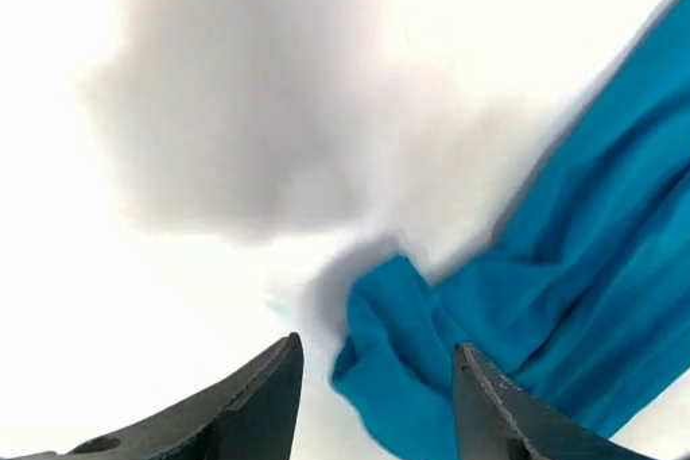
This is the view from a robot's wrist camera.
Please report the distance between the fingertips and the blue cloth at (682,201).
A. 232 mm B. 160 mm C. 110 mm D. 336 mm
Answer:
B
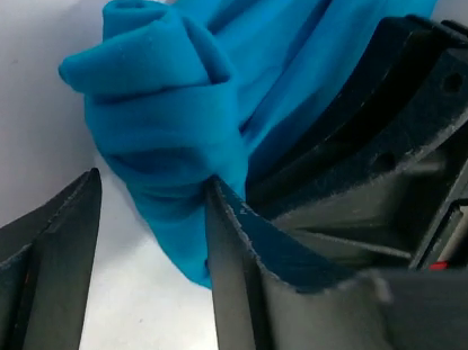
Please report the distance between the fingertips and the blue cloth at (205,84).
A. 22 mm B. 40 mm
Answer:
B
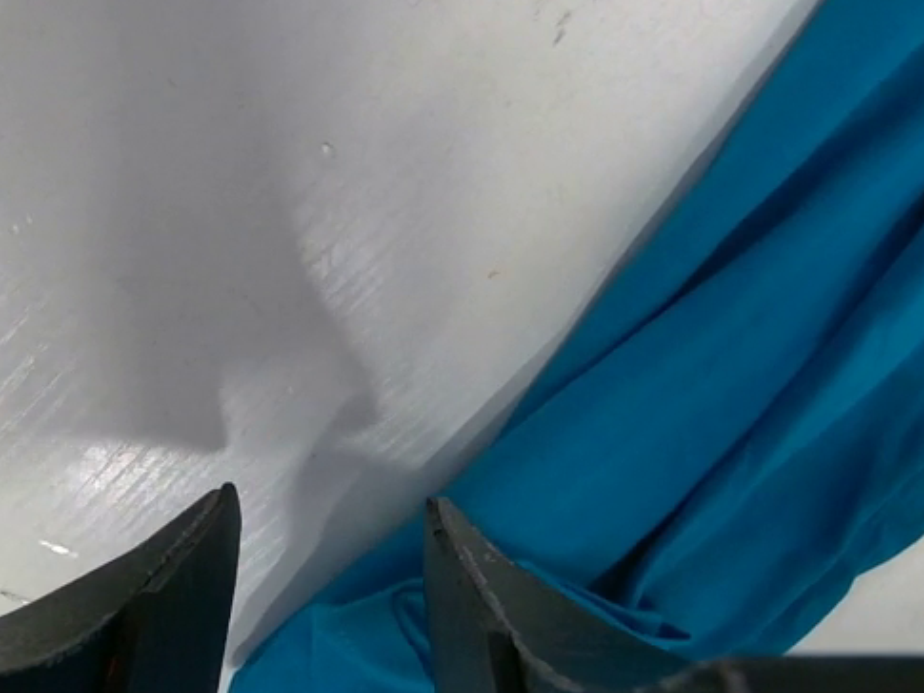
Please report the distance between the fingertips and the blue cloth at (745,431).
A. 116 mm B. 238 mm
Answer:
A
